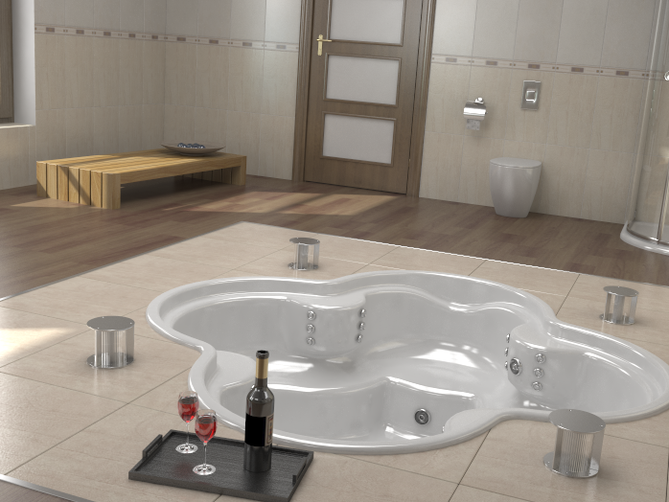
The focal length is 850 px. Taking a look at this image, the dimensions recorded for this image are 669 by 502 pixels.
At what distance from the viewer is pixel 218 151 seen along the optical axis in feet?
21.5

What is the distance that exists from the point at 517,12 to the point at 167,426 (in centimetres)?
450

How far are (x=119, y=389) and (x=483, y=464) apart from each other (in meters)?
1.12

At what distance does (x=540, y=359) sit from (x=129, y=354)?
1597 mm

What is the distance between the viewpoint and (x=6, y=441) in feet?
7.38

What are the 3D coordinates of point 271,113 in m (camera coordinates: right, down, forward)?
(-0.50, -1.10, 6.80)

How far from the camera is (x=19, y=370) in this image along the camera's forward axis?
271cm

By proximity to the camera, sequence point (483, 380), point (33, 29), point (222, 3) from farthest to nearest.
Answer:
1. point (222, 3)
2. point (33, 29)
3. point (483, 380)

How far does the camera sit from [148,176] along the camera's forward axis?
5.49m

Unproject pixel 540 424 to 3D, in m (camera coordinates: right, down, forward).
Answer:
(0.62, 0.52, 2.53)

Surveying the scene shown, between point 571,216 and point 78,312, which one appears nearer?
point 78,312

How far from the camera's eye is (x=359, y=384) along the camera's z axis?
3800 mm

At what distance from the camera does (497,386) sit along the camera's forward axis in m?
3.84

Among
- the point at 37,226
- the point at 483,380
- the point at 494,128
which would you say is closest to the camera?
the point at 483,380

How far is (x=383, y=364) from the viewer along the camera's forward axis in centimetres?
404

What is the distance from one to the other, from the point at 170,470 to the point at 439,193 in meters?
4.54

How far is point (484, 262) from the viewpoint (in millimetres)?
4531

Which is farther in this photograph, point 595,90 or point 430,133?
point 430,133

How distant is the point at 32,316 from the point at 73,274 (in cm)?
60

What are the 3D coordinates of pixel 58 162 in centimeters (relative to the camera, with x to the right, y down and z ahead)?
(-175, -57, 550)

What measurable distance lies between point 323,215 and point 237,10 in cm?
220

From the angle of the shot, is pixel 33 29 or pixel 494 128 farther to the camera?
pixel 494 128

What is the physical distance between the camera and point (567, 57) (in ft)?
19.2
